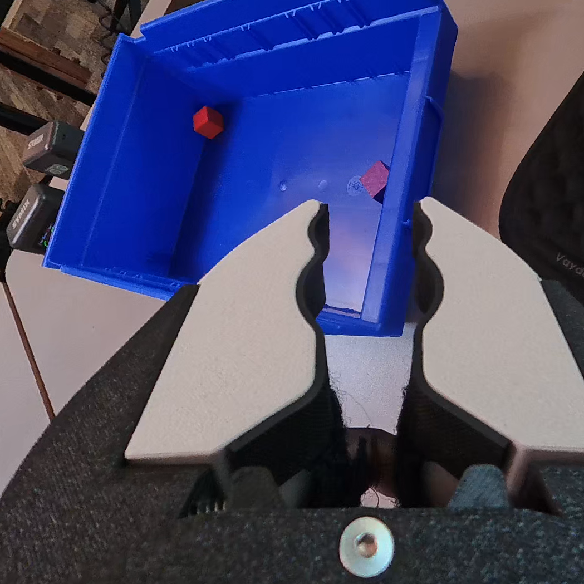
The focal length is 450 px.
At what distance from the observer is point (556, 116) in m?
0.220

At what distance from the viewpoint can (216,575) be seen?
54 millimetres

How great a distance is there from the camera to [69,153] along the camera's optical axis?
23.44 inches

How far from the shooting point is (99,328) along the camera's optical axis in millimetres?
536

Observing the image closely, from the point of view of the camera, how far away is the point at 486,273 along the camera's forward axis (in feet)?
0.298

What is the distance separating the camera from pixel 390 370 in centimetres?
28.8

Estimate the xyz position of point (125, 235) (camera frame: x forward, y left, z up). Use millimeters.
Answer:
(436, 144, 58)

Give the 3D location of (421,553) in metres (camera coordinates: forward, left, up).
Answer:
(0.052, -0.015, -0.028)

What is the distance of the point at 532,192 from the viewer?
22.4cm

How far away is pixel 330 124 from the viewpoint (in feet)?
1.156

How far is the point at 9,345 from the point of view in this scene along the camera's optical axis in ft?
2.218
